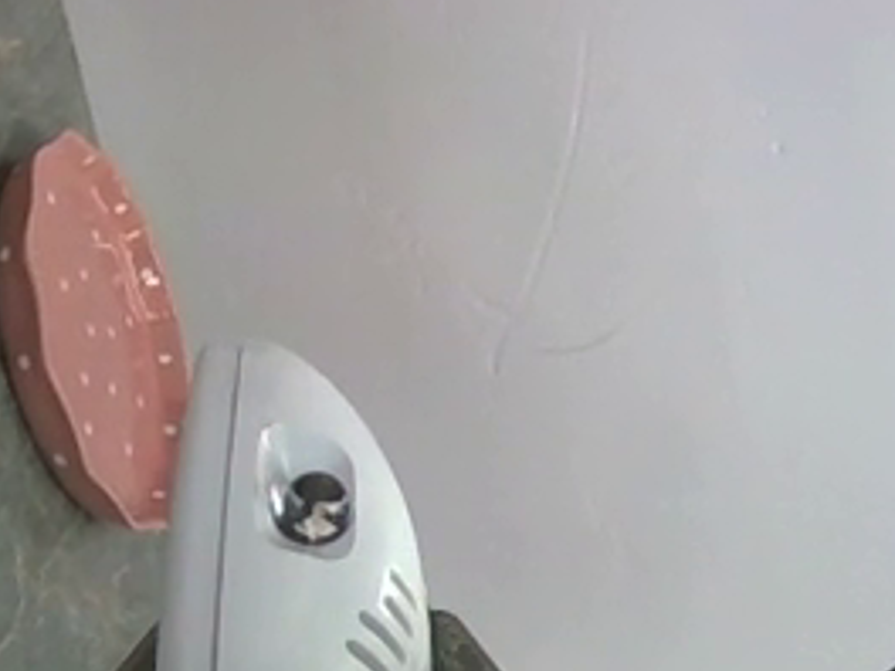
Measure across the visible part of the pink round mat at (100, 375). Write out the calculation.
Actual span ≈ 18.5 cm
Edge pixels: (34, 149), (146, 529)
Span in the image = √((146 - 34)² + (529 - 149)²) = 396 px
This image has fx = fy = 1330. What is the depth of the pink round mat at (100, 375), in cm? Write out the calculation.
Distance = focal length × actual span / span in the image = 1330 × 18.5 / 396 = 62.1 cm
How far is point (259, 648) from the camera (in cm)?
8.8
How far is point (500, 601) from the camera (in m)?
0.834
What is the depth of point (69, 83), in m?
0.717
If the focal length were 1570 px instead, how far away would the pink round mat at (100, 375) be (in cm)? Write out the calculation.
Distance = focal length × actual span / span in the image = 1570 × 18.5 / 396 = 73.3 cm
